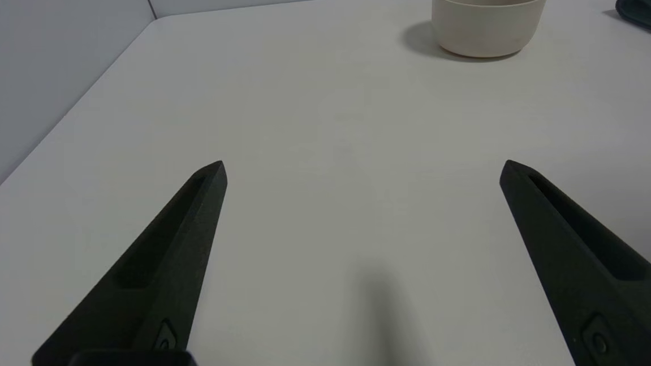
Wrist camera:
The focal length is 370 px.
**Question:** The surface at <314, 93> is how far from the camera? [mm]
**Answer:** 363

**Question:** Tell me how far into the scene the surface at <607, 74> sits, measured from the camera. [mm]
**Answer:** 335

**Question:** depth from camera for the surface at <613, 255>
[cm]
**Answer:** 7.8

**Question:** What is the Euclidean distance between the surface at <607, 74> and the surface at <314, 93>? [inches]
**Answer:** 10.9

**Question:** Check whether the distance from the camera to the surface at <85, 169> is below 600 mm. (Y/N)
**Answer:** Y

